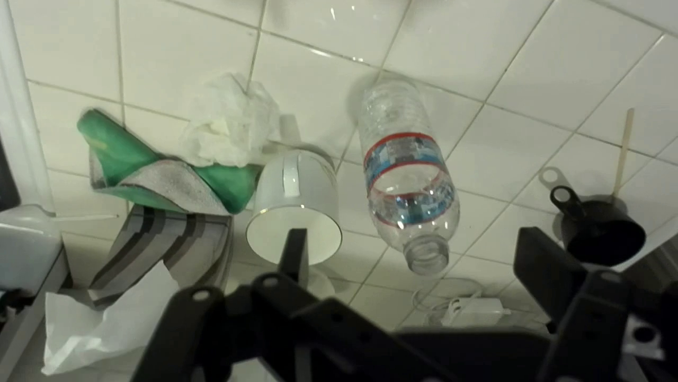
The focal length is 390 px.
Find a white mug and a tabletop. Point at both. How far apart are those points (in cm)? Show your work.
White mug: at (297, 198), depth ≈ 33.1 cm
Tabletop: at (323, 69), depth ≈ 35.6 cm
Difference in the image plane ≈ 12.0 cm
Depth difference = 35.6 - 33.1 = 2.5 cm
Distance = √(difference in the image plane² + depth difference²) = √(12.0² + 2.5²) = 12.3 cm
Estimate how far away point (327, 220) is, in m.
0.352
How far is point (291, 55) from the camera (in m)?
0.346
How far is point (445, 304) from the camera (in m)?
0.635
